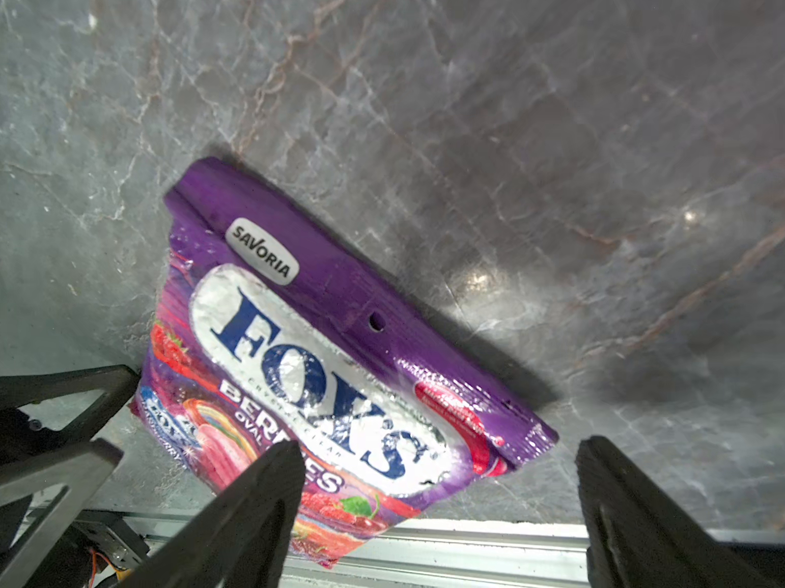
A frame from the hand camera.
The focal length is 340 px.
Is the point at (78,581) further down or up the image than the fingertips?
down
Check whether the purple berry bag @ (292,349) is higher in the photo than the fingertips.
yes
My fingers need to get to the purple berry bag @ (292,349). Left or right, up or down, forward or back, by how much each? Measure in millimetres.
47 to the left, 20 up and 24 forward
